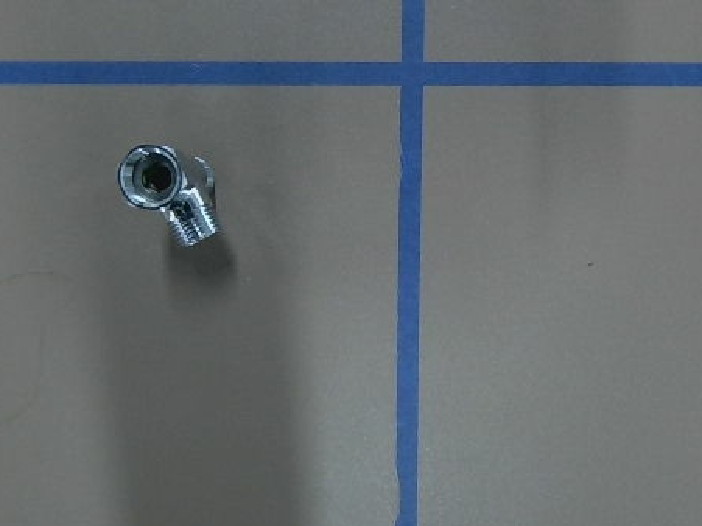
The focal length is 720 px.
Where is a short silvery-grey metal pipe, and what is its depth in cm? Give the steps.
Location: (168, 181)
Opposite edges: (129, 153), (219, 223)
Span in the image = √((219 - 129)² + (223 - 153)²) = 114 px
Physical span ≈ 4.4 cm
Depth = focal length · physical span / span in the image = 720 · 4.4 / 114 = 27.8 cm
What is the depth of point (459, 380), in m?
0.332
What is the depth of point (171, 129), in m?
0.320
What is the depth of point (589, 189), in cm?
32.1
